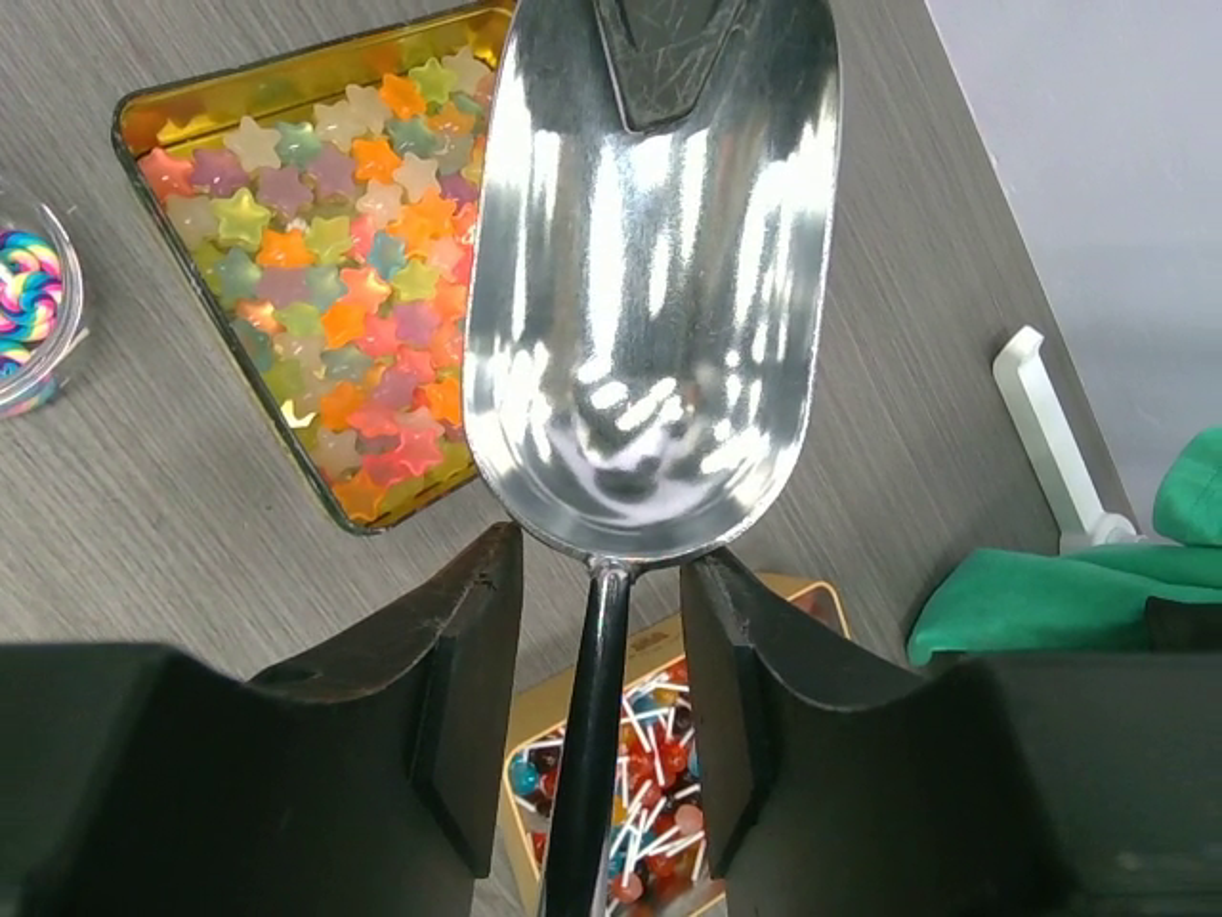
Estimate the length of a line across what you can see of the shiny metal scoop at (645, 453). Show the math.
True span ~ 5.6 cm
Opposite edges: (467, 433), (793, 470)
Span in pixels = sqrt((793 - 467)**2 + (470 - 433)**2) = 328 px
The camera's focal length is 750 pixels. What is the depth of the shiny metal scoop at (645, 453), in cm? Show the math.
Depth = focal length * true span / span in pixels = 750 * 5.6 / 328 = 12.8 cm
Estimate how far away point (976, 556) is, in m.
0.469
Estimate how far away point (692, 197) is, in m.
0.130
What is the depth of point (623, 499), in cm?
12.9
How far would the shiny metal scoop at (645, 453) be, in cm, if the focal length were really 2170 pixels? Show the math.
Depth = focal length * true span / span in pixels = 2170 * 5.6 / 328 = 37.0 cm
